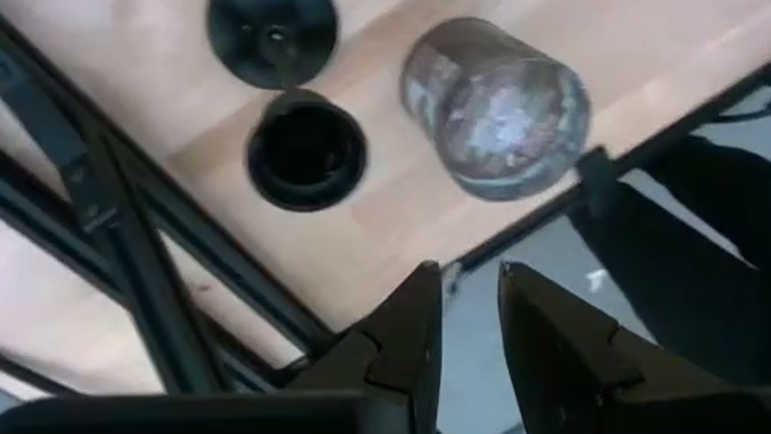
**Question:** If the gripper were lined up over the mottled grey jar at (496, 105) but meant to reach the black frame rail at (80, 170), which way should it shift in the image, left or right?
**Answer:** left

**Question:** With x increasing to the right across the image, is the x-coordinate of the mottled grey jar at (496, 105) greater than that of the black frame rail at (80, 170)?
**Answer:** yes

